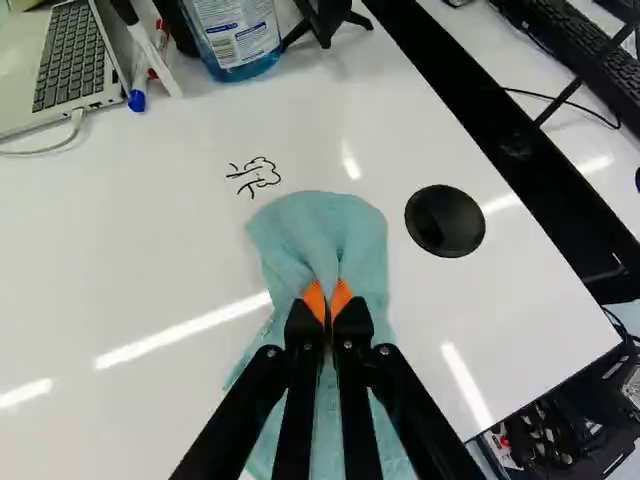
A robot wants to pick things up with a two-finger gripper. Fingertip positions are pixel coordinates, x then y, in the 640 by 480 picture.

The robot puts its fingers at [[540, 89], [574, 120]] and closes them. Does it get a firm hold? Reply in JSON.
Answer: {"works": true}

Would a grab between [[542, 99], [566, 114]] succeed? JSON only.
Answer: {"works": true}

